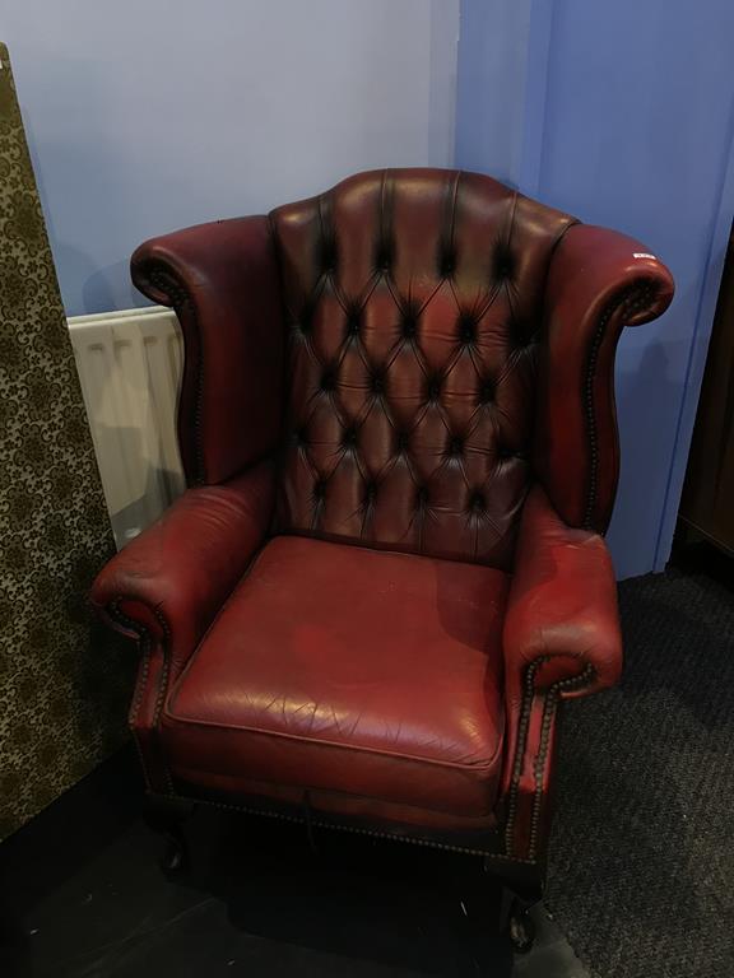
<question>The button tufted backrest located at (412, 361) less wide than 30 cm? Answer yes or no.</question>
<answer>no</answer>
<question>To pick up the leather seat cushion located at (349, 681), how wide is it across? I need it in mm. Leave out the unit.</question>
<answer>497</answer>
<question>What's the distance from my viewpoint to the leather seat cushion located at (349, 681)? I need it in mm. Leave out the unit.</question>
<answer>1721</answer>
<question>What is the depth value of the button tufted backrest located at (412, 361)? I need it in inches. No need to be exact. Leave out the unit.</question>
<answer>80</answer>
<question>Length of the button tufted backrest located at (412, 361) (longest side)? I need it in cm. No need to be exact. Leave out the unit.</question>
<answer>67</answer>
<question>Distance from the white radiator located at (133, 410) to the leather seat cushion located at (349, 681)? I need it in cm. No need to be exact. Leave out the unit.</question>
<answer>75</answer>
